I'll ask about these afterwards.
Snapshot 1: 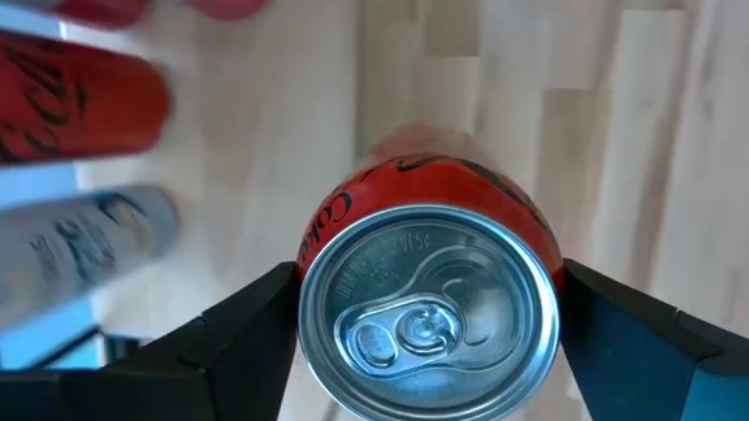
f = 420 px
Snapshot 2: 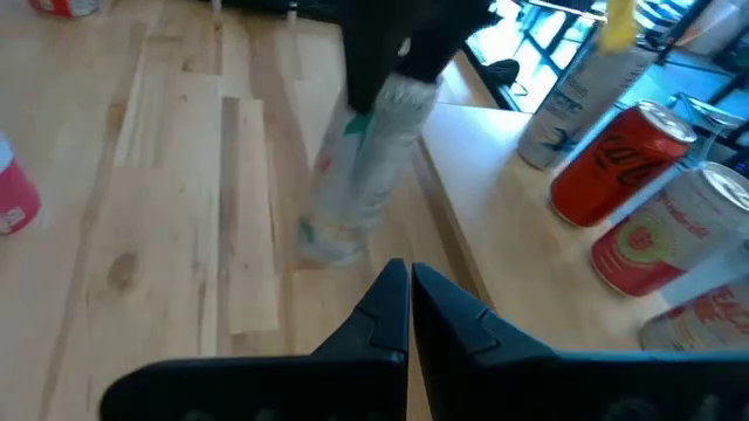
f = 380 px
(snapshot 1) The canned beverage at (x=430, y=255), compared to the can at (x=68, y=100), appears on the right side in the image.
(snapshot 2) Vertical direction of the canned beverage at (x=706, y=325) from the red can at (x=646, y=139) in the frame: down
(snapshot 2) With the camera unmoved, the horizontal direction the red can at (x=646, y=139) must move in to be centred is left.
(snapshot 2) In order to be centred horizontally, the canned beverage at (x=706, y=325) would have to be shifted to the left.
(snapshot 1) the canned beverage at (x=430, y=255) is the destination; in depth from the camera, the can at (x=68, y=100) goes closer
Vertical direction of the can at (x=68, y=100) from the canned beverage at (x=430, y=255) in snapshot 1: up
